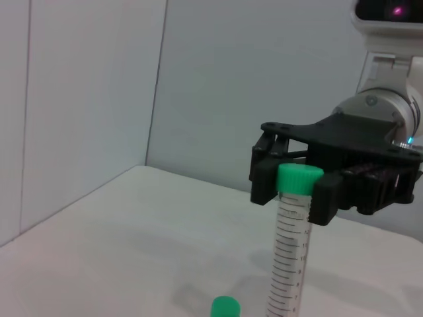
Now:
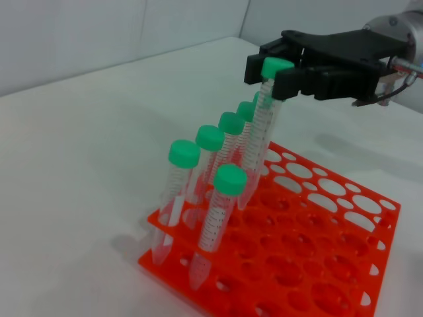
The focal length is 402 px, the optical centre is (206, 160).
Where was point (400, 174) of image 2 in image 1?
out of view
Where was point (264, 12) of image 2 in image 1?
[168, 136]
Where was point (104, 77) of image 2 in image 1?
out of view
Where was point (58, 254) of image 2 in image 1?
out of view
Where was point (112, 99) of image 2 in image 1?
out of view
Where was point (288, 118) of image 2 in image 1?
[226, 277]
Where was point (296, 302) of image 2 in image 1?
out of view
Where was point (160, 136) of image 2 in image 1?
out of view
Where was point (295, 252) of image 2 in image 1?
out of view
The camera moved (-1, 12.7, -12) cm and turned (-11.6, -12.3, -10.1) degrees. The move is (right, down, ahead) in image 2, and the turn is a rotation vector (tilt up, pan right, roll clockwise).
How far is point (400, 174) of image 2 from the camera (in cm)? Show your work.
Same point in image 1: out of view, so can't triangulate
Estimated depth ~ 59.8 cm
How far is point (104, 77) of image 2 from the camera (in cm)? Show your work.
Same point in image 1: out of view, so can't triangulate
Estimated depth ~ 60.8 cm
